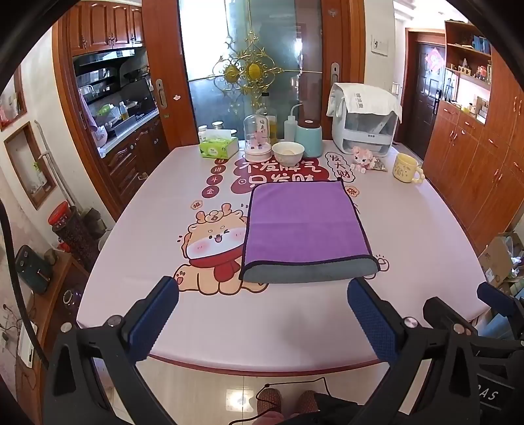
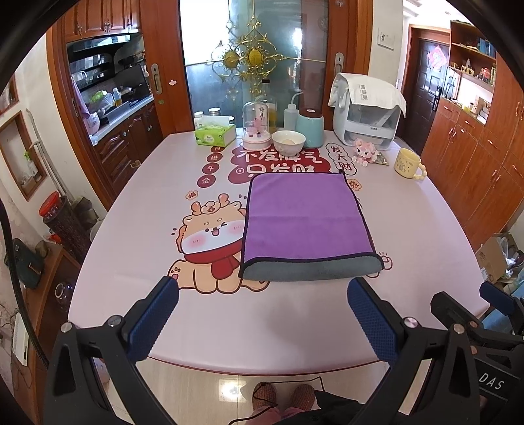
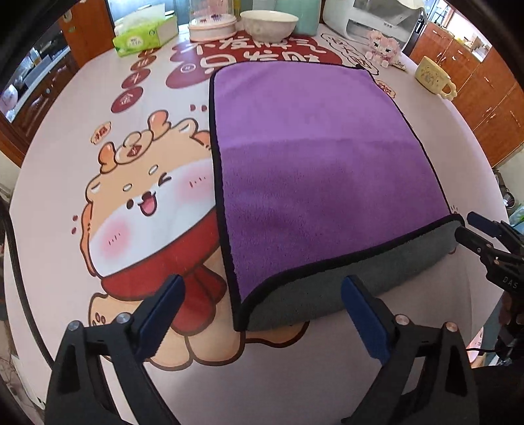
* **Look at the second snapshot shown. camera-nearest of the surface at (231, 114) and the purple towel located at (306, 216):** The purple towel located at (306, 216).
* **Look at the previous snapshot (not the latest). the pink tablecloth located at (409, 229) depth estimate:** 43.8 centimeters.
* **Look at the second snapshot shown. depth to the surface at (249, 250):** 40.8 centimeters.
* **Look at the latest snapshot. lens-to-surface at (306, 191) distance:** 17.2 centimeters.
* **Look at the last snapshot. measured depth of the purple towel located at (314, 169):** 18.0 centimeters.
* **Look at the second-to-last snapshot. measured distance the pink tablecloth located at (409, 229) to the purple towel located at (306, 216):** 30.0 centimeters.
